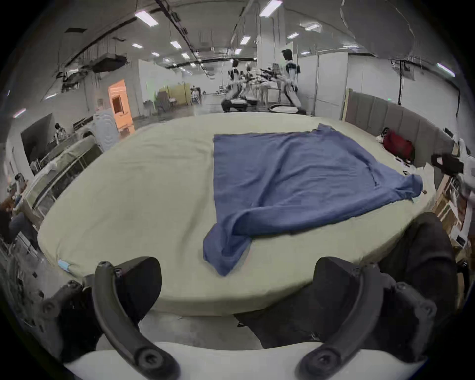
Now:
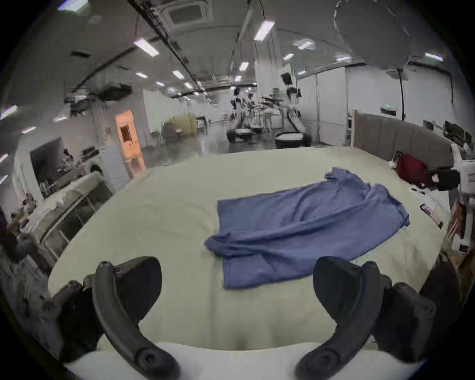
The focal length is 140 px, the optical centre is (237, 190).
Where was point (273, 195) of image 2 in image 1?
[264, 134]
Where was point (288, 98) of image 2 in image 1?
[287, 72]
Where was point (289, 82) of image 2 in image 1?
[290, 59]
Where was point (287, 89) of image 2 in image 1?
[286, 64]
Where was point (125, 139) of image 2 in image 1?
[116, 111]
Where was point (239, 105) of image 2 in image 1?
[237, 77]
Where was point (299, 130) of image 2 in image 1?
[294, 104]
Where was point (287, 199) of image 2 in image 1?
[277, 136]
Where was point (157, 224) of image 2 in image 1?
[156, 153]
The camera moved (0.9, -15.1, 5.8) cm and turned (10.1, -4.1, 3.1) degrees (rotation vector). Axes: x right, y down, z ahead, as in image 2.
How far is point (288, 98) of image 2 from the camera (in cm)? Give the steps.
Same point in image 1: (287, 72)
Lens distortion: too large to triangulate
Depth by eye ≈ 206.5 cm
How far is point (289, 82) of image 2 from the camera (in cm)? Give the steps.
Same point in image 1: (290, 59)
Lens distortion: too large to triangulate
Depth by eye ≈ 199.0 cm
